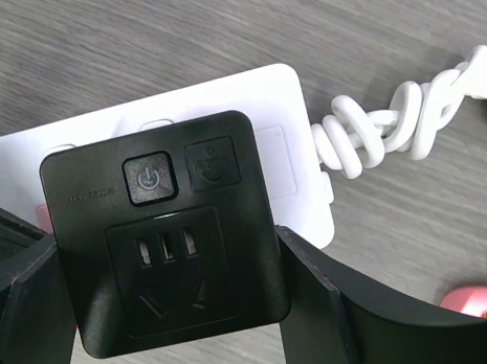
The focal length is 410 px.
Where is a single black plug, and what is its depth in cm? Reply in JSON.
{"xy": [165, 198], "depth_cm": 10.8}
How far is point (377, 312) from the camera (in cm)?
7.0
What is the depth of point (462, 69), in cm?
16.9
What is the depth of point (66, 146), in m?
0.169
